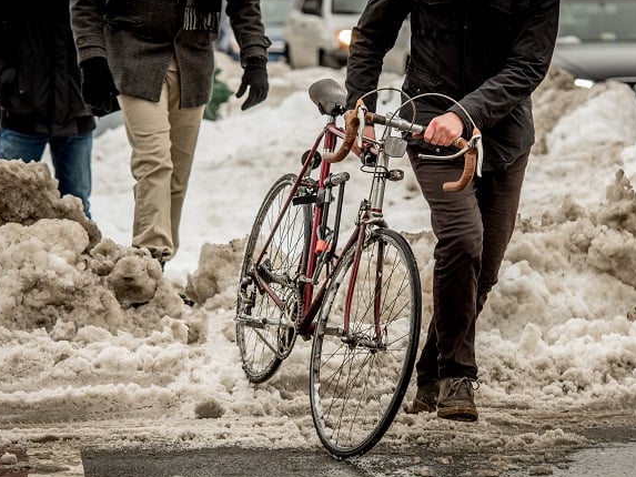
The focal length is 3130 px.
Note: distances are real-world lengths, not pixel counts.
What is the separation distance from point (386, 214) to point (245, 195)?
1.94 m

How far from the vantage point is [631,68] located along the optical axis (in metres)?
28.5

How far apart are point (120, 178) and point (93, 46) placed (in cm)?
1001

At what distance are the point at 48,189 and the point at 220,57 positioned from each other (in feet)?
100

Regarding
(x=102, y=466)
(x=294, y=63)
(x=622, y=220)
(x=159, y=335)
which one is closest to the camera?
(x=102, y=466)

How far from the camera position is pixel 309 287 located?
1204cm

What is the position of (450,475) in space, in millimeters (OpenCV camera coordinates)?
(454, 815, 10763)

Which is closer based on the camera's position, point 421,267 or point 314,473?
point 314,473

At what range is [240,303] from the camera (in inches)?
541

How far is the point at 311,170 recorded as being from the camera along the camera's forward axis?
12.7 m

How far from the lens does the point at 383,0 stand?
39.6 ft

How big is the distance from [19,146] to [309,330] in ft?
19.7

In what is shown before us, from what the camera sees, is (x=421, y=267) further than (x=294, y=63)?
No

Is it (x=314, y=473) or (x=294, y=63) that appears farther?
(x=294, y=63)

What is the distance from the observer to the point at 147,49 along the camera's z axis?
1485 centimetres

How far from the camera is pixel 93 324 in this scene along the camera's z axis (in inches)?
548

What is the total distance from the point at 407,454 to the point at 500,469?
1.63 ft

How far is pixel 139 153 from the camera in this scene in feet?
49.4

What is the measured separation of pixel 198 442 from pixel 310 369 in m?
0.55

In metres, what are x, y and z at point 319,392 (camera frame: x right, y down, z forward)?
(0.00, 0.56, 11.36)

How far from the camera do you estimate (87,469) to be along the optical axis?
1066 cm

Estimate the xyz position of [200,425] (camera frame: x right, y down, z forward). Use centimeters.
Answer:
(-45, 72, 1201)

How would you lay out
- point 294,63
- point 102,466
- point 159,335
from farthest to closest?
point 294,63, point 159,335, point 102,466
